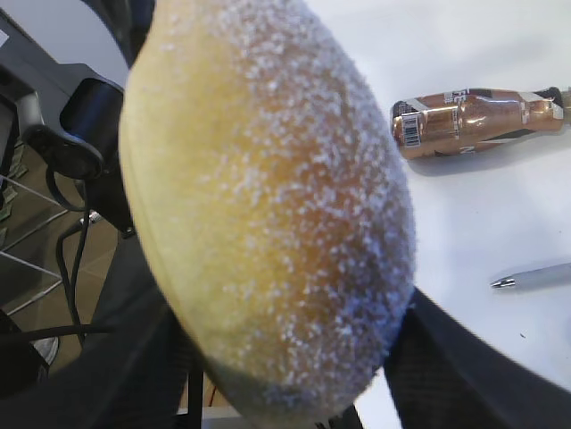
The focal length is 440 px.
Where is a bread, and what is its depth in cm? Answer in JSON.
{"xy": [268, 197], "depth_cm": 7.8}
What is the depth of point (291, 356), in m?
0.085
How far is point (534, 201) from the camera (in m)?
0.363
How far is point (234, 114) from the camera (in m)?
0.077
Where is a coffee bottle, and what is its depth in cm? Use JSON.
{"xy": [473, 121], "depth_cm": 38.1}
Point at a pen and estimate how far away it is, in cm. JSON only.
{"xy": [535, 278], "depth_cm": 32.0}
